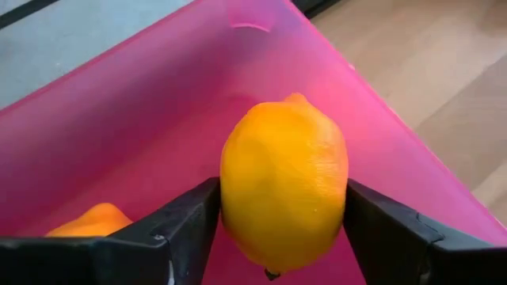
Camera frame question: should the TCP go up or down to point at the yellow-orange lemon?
Up.
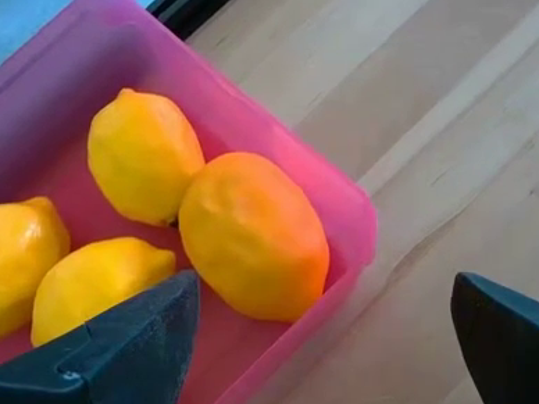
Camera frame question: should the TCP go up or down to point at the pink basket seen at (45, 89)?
Up.
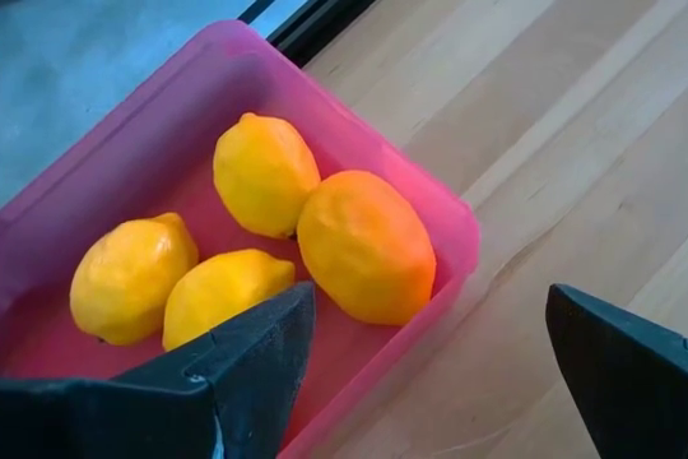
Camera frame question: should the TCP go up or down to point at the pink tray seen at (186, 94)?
Up.
